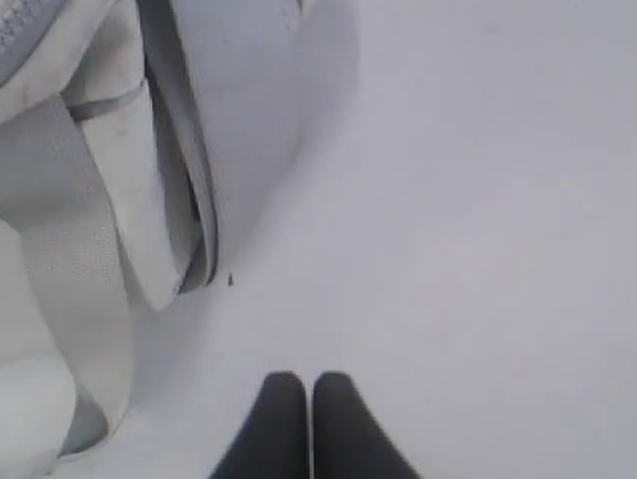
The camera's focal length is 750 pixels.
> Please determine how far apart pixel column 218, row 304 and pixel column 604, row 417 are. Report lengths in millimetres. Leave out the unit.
149
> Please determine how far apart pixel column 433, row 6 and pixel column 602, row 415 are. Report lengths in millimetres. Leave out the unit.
162
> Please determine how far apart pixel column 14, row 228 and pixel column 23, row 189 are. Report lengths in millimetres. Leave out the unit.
18
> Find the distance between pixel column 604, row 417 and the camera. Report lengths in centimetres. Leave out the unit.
28.3
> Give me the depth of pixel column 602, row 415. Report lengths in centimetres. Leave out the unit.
28.3
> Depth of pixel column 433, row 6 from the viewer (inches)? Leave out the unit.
10.9
